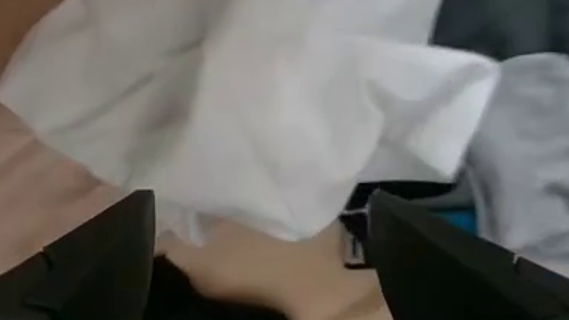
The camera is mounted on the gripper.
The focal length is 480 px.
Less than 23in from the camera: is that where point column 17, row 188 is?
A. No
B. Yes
B
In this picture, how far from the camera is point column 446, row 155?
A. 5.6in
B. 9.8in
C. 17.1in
B
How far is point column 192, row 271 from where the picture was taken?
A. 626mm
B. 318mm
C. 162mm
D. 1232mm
B
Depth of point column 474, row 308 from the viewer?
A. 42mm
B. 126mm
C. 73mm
C
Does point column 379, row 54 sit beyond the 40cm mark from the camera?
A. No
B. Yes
A
